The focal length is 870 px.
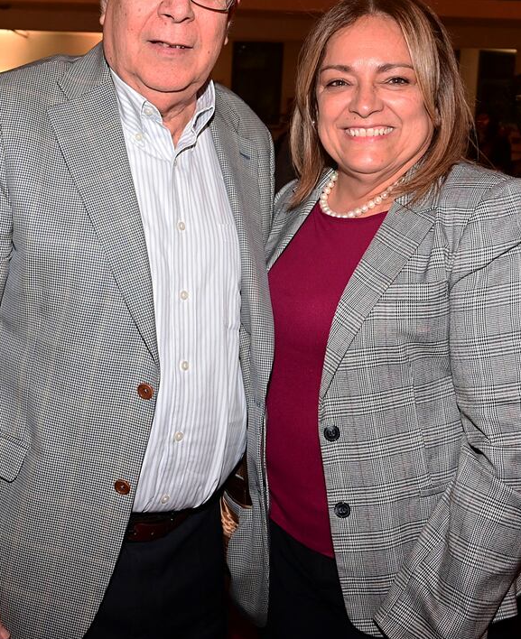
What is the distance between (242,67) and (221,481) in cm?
1546

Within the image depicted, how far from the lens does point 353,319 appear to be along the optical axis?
1.68 m

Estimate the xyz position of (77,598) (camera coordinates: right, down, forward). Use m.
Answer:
(-0.34, 0.52, 1.65)

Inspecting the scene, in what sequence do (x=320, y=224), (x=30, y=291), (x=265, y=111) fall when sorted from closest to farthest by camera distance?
(x=30, y=291)
(x=320, y=224)
(x=265, y=111)

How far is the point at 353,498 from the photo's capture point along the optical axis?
173cm

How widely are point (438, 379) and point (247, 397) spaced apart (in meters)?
0.40

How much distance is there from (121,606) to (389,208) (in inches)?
37.7

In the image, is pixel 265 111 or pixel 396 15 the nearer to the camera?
pixel 396 15

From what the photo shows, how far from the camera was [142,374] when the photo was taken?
1.59 metres

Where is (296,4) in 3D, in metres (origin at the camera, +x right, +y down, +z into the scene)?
(0.57, -4.96, 13.60)

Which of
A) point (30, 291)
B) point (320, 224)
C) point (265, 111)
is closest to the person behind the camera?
point (30, 291)

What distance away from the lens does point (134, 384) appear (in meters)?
1.58

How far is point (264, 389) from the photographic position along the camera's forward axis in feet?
5.86

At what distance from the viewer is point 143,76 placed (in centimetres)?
168

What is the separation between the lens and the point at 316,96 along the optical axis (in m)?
1.94

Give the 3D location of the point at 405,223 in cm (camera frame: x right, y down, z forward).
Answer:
(28, -19, 171)

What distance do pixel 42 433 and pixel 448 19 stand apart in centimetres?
1426

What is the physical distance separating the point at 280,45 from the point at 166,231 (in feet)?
50.6

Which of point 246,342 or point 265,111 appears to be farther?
point 265,111

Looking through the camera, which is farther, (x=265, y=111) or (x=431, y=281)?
(x=265, y=111)

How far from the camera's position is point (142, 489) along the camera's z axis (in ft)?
5.51

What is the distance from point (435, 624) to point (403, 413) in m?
0.39

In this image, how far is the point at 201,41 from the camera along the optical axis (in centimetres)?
173
